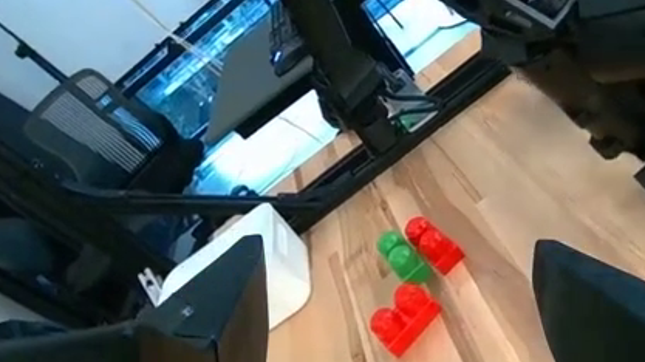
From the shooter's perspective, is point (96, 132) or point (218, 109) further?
point (96, 132)

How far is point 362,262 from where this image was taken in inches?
23.71

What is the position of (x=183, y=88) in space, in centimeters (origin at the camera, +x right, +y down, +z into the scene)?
(-84.3, -57.0, 323.3)

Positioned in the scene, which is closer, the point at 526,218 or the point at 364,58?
the point at 526,218

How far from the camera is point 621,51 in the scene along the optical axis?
0.253 meters

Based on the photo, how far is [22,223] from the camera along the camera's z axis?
2.125 metres

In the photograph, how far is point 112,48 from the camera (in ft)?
10.243

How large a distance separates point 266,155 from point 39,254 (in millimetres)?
1186

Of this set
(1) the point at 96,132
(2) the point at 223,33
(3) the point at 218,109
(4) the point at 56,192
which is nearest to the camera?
(4) the point at 56,192

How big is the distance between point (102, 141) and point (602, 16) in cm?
271.2

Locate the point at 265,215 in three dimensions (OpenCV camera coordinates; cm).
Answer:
(-7.1, 4.5, 67.1)

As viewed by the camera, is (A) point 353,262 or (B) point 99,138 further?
(B) point 99,138

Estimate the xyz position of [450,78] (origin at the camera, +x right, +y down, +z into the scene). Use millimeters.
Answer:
(190, -151, 720)

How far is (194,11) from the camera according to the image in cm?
306.2

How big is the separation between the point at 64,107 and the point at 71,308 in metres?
0.994

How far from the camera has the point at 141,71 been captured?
319.9 centimetres

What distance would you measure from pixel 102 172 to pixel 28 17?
1.093 meters

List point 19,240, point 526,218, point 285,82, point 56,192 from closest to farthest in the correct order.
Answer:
point 526,218
point 56,192
point 285,82
point 19,240

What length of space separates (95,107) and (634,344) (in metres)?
2.868

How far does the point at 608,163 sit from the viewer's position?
0.450m

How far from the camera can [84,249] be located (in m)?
2.192

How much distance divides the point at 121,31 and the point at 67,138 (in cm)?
83.1

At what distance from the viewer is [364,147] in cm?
73.9
